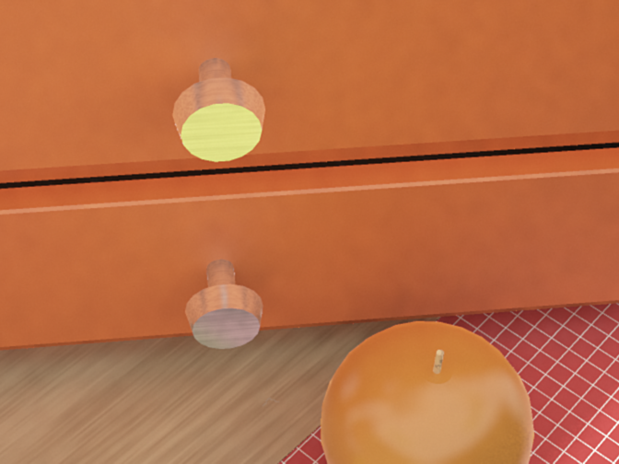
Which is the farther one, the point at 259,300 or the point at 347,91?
the point at 259,300

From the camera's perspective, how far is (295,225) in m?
0.455

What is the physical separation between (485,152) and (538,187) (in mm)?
111

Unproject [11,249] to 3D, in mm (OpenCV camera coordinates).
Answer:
(-105, 6, 446)

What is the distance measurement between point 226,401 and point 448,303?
9.5 centimetres

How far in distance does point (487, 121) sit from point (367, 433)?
4.39 inches

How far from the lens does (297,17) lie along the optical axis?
1.259ft

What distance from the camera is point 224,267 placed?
462 millimetres

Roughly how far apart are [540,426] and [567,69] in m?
0.151

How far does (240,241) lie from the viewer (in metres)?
0.458

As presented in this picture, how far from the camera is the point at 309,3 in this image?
1.247 ft

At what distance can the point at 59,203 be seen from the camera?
0.435 meters

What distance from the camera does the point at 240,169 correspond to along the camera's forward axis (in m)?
0.553

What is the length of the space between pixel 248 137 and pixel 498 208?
0.397 ft

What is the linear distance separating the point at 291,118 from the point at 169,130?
0.040m

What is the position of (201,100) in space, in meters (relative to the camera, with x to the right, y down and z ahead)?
(-0.031, -0.038, 0.370)

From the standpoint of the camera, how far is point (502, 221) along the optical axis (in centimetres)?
46.8

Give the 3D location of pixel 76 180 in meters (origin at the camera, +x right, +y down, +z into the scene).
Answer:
(-0.100, -0.022, 0.545)

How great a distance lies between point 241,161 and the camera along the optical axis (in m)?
0.444
